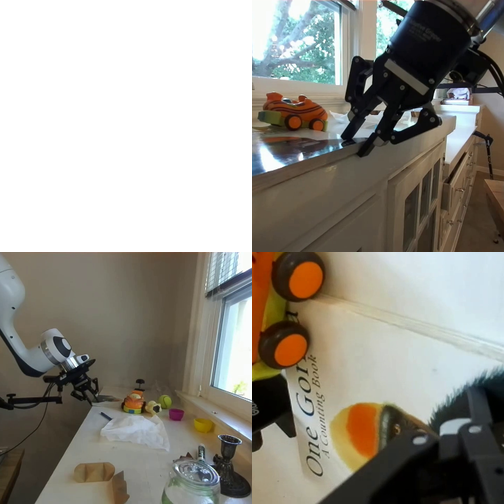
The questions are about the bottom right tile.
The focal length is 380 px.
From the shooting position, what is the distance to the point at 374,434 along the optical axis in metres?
0.239

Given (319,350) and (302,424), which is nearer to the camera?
(319,350)

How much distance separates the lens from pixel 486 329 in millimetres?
163

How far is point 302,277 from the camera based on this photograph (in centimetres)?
21.0

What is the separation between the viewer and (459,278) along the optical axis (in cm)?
16.2

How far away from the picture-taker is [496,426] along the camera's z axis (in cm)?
16.8

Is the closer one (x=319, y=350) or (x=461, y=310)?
(x=461, y=310)

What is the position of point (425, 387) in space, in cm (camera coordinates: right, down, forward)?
(2.4, 0.5, 19.4)

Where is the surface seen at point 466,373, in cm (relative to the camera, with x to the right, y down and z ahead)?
(4.0, -0.2, 17.1)

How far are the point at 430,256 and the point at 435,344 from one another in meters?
0.040

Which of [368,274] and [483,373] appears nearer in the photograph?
[483,373]

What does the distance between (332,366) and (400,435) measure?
0.126 metres

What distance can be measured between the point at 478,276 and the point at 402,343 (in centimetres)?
5.5

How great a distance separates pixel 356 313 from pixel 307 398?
91 millimetres

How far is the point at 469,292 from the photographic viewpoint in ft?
0.531

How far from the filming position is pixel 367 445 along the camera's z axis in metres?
0.248

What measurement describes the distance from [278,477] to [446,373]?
300mm

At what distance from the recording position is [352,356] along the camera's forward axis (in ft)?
0.739

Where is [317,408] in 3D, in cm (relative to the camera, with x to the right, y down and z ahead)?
(-4.0, 2.1, 27.3)

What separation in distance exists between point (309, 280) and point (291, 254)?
1.6 cm

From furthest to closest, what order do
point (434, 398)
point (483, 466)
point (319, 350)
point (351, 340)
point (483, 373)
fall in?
point (319, 350) → point (351, 340) → point (434, 398) → point (483, 373) → point (483, 466)

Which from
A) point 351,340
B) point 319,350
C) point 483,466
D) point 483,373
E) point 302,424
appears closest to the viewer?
point 483,466

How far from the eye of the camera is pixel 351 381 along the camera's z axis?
0.235m
